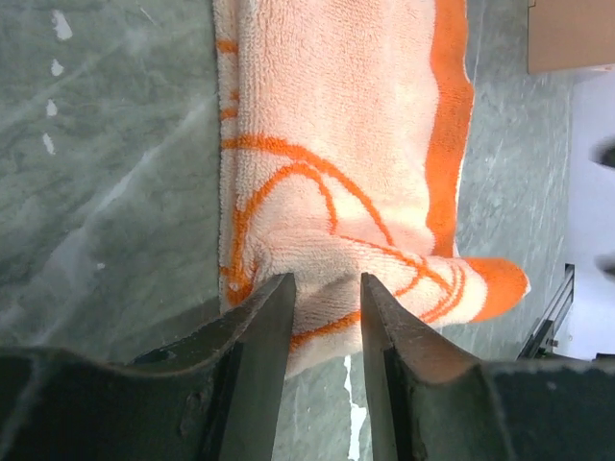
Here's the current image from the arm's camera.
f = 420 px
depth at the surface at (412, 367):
0.067 m.
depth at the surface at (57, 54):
0.111 m.
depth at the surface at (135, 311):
0.132 m.
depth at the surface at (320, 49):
0.160 m.
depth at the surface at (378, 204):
0.192 m.
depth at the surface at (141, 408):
0.044 m.
